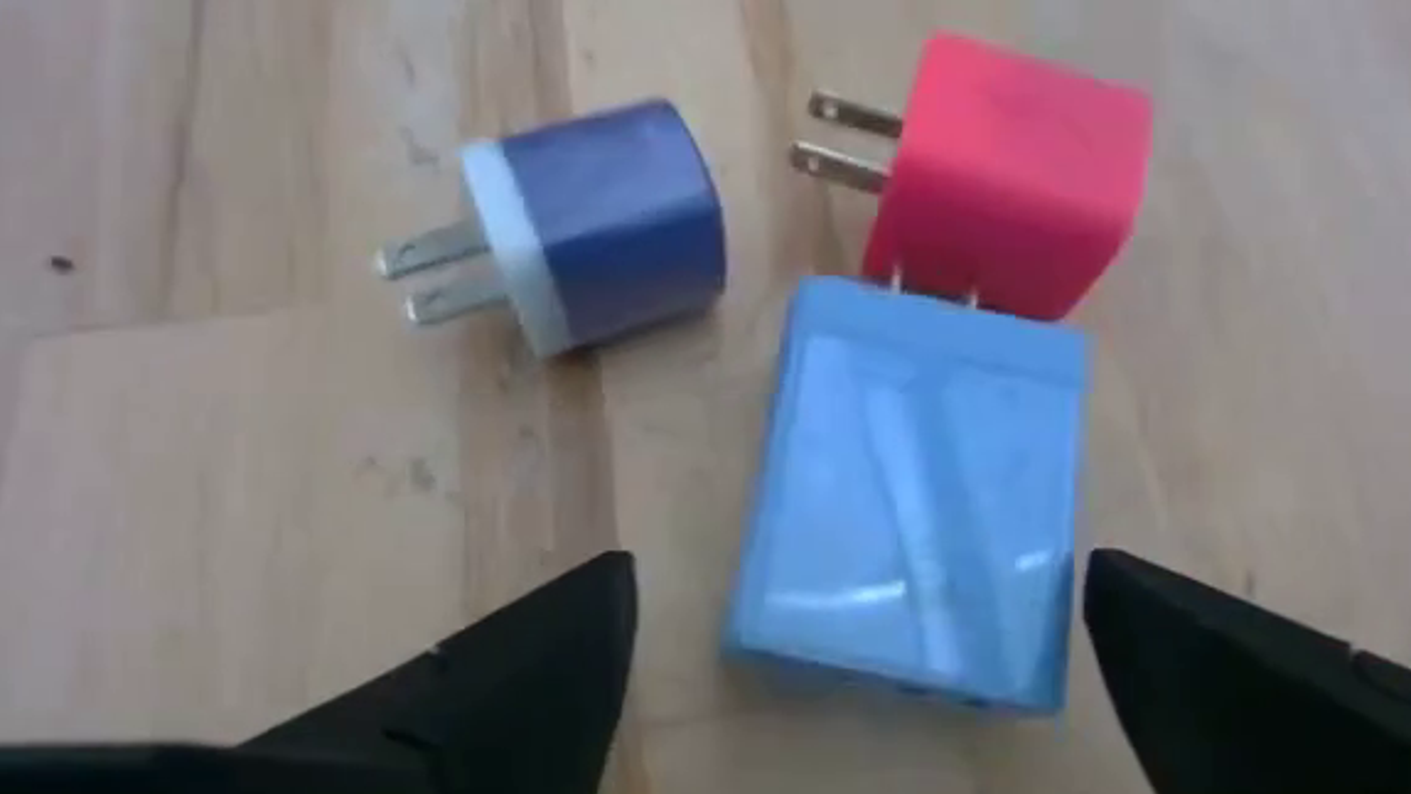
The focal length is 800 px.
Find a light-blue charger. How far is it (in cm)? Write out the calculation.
Location: (908, 554)
Edges: (891, 678), (966, 307)
Apparent size = √((966 − 891)² + (678 − 307)²) = 379 px
Physical size ≈ 5.3 cm
Distance = focal length × physical size ÷ apparent size = 800 × 5.3 ÷ 379 = 11.2 cm
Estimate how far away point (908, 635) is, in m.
0.099
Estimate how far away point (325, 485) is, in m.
0.125
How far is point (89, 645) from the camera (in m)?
0.114
